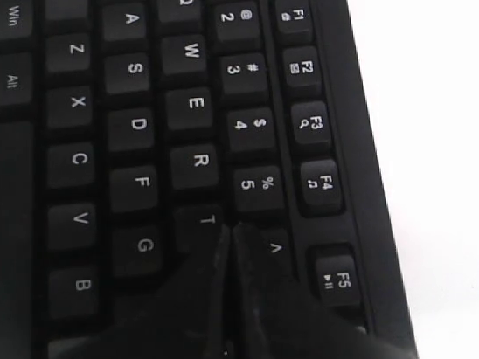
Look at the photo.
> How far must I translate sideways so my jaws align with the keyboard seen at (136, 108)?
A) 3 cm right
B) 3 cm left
B
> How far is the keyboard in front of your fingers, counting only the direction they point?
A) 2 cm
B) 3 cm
B
